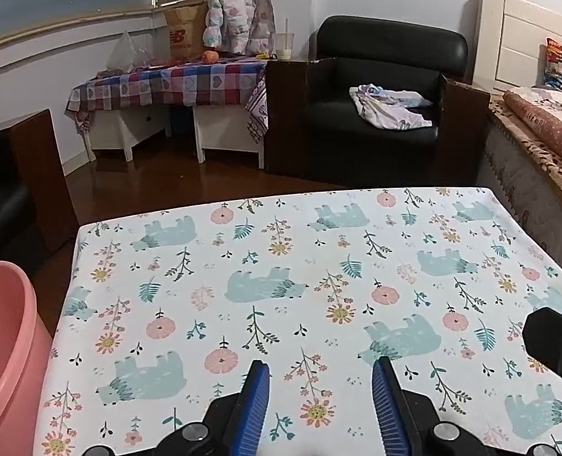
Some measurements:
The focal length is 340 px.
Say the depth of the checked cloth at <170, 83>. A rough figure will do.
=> 1.5m
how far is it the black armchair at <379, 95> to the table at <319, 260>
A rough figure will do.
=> 1.3m
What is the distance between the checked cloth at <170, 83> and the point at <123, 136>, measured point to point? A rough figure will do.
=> 0.5m
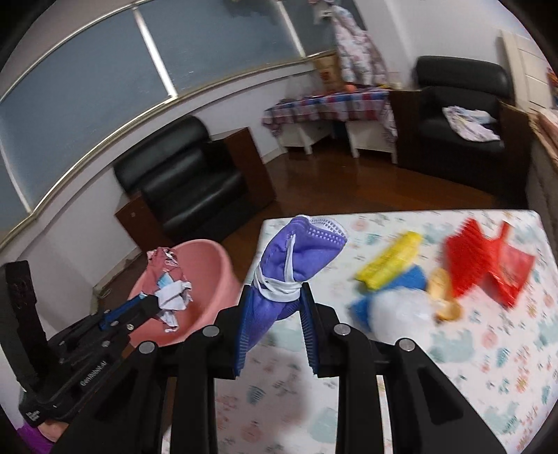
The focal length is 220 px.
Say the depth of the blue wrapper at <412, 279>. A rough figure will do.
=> 0.2m
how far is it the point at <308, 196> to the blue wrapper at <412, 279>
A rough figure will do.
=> 1.2m
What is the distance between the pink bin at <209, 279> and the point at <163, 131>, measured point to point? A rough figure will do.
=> 1.5m
